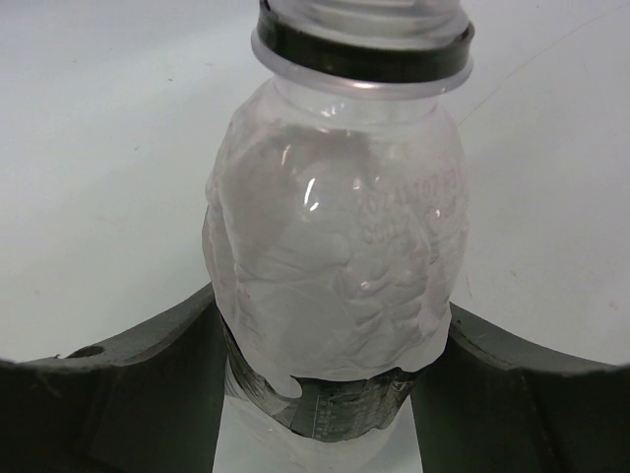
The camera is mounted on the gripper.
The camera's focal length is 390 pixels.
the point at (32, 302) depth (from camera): 0.171 meters
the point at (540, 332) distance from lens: 0.192 meters
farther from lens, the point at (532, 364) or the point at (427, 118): the point at (427, 118)
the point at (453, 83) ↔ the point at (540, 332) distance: 0.178 meters
